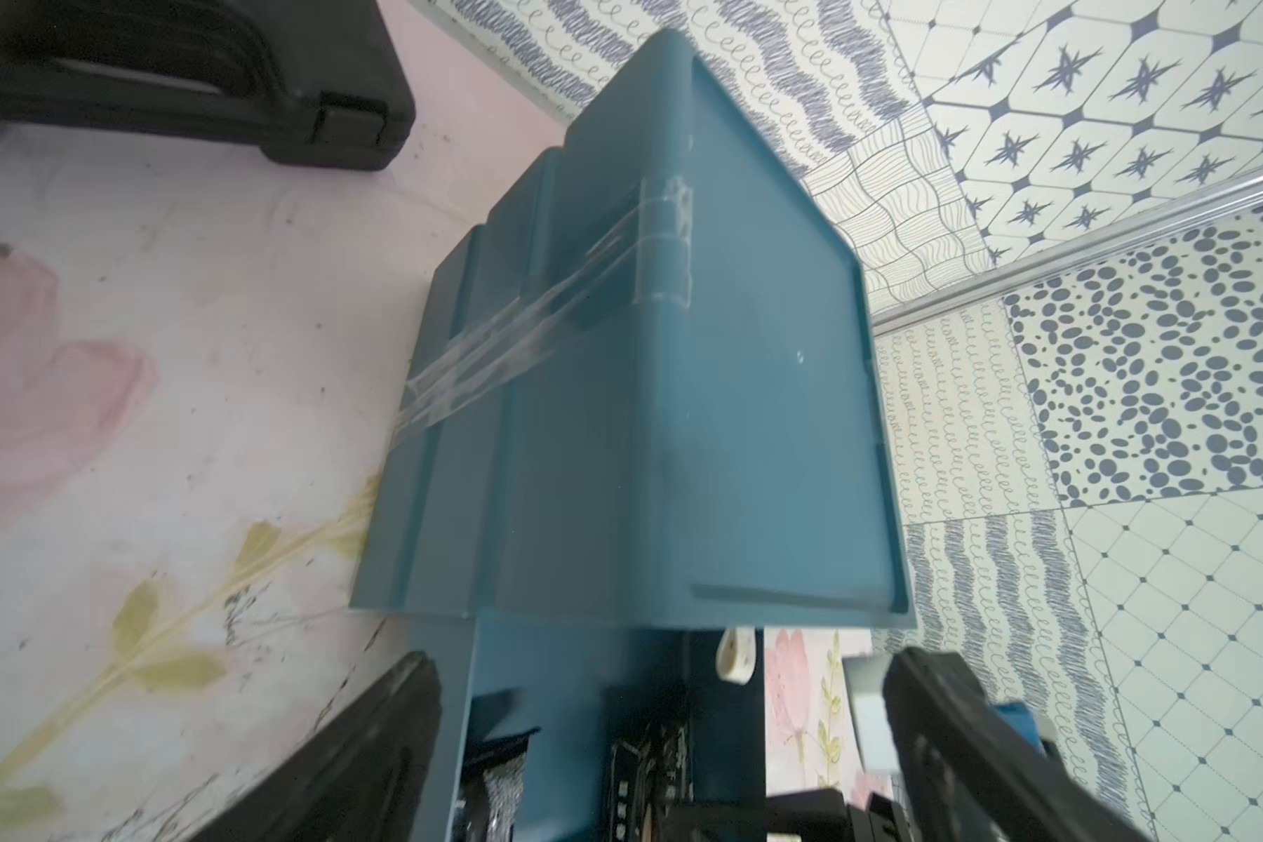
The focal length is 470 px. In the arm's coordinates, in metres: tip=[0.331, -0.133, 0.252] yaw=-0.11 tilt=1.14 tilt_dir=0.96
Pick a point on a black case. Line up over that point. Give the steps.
Black case: at (283, 77)
Where the gripper would land: (338, 664)
Offset right in the picture ~ -0.106 m
Offset up in the picture ~ 0.242 m
Picture right, in the arm's axes = (cos(yaw), sin(yaw)) = (cos(-0.11), sin(-0.11)) = (0.994, -0.110)
Picture up, in the arm's axes = (-sin(yaw), cos(yaw)) = (0.110, 0.994)
Move = offset right * picture right + offset up * picture up = -0.106 * (0.994, -0.110) + 0.242 * (0.110, 0.994) = (-0.079, 0.252) m
New position = tip + move = (0.331, -0.133) + (-0.079, 0.252) = (0.252, 0.119) m
Distance to move = sqrt((-0.079)**2 + 0.252**2) = 0.264 m
Lined up to begin with (within 0.02 m)? 0.264 >= 0.02, so no
